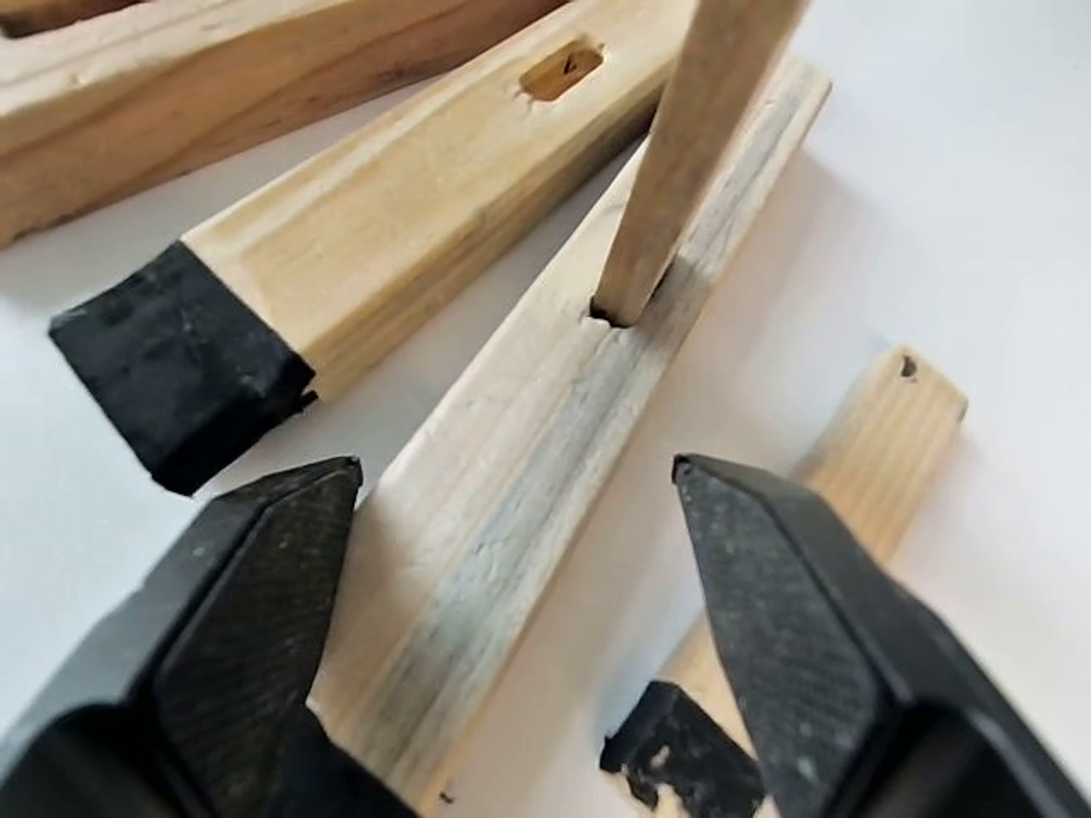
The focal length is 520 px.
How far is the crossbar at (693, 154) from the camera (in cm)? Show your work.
Actual size ≈ 1.1 cm
Edge pixels: (649, 134), (722, 168)
Size in the image = sqrt((722 - 649)^2 + (168 - 134)^2) = 81 px
Distance from the camera = focal length * actual size / size in the image = 520 * 1.1 / 81 = 7.1 cm
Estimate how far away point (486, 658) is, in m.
0.086
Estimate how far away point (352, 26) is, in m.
0.121
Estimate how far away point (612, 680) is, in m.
0.103
